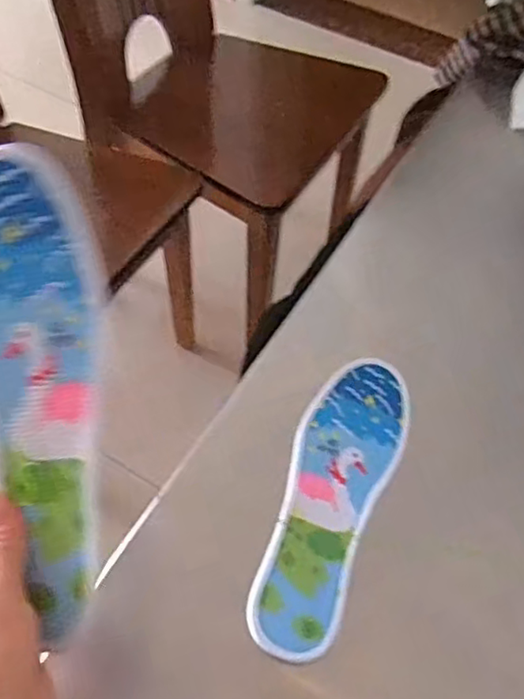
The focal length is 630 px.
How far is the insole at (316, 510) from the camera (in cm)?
47.8
